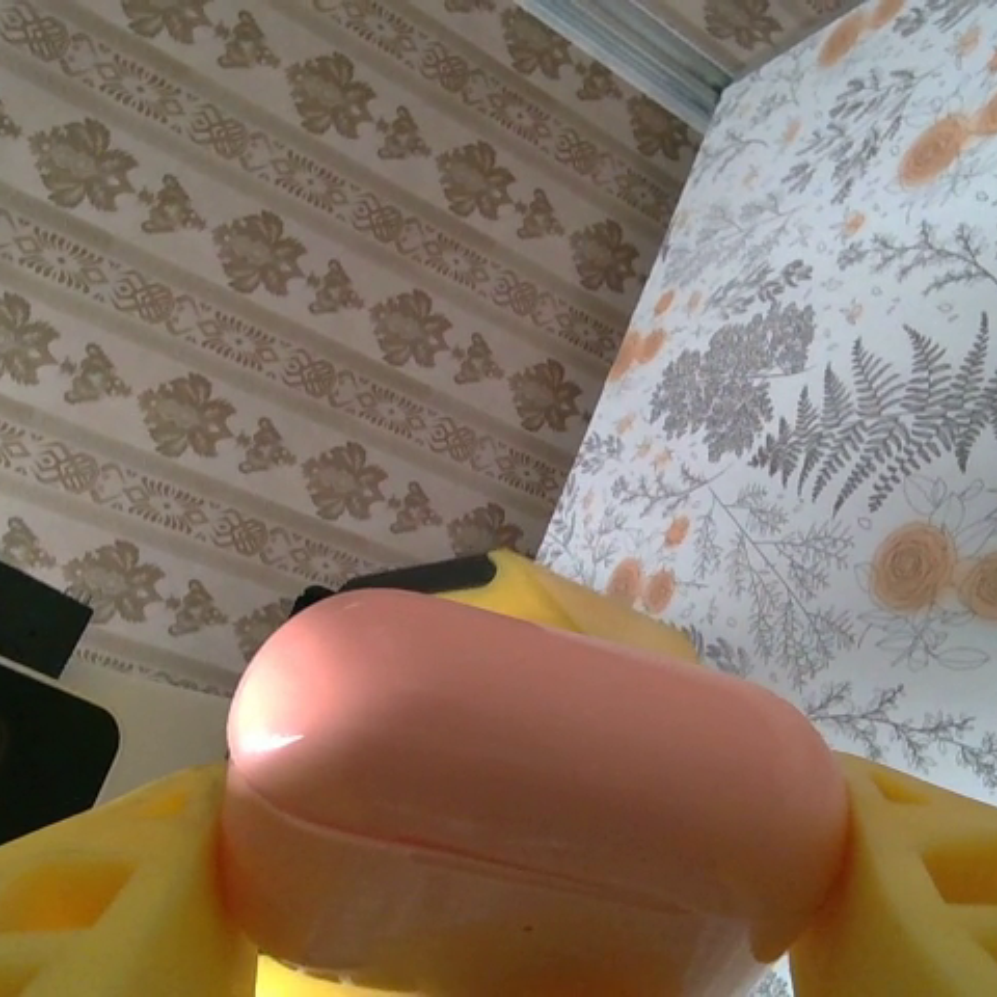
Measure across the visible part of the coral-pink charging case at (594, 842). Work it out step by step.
Real size ~ 4.9 cm
Edges: (230, 747), (819, 901)
Size in the image = sqrt((819 - 230)**2 + (901 - 747)**2) = 609 px
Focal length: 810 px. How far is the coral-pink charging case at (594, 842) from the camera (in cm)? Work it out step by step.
Depth = focal length * real size / size in the image = 810 * 4.9 / 609 = 6.5 cm
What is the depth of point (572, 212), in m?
0.738
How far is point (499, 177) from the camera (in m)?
0.711
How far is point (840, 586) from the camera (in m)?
0.374
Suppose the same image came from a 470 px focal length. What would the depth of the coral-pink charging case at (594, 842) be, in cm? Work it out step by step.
Depth = focal length * real size / size in the image = 470 * 4.9 / 609 = 3.8 cm
